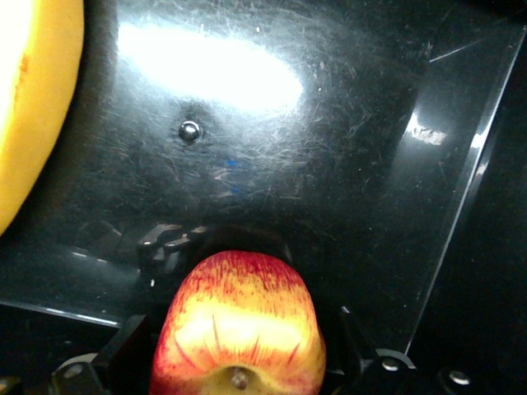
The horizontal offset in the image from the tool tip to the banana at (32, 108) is 8 centimeters left.
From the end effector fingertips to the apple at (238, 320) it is 6 centimeters.
